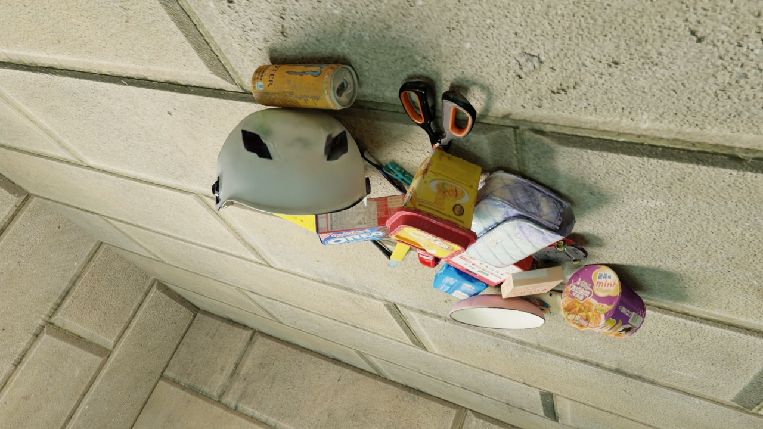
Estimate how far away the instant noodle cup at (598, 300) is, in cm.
91.0
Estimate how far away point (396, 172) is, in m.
0.884
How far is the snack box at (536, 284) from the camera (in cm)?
96.4
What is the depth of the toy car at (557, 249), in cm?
88.1
